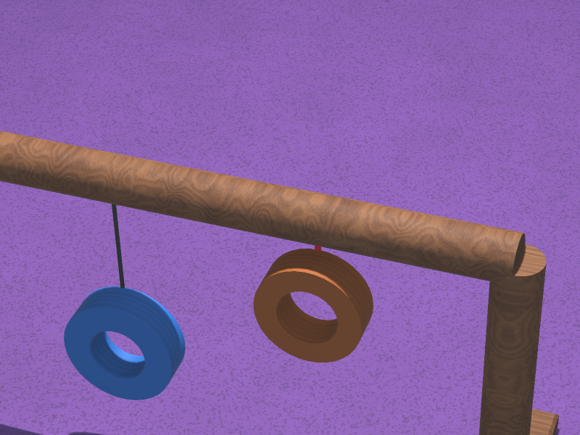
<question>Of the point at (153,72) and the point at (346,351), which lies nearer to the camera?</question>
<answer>the point at (346,351)</answer>
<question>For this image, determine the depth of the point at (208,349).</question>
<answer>approx. 95 centimeters</answer>
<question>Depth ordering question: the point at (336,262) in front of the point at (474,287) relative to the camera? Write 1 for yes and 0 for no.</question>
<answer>1</answer>
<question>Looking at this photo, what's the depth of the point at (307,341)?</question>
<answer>approx. 78 centimeters</answer>
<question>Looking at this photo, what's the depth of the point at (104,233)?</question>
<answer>approx. 105 centimeters</answer>
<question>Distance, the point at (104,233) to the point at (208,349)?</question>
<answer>approx. 14 centimeters</answer>
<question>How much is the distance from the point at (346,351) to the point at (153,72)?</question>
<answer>approx. 49 centimeters</answer>
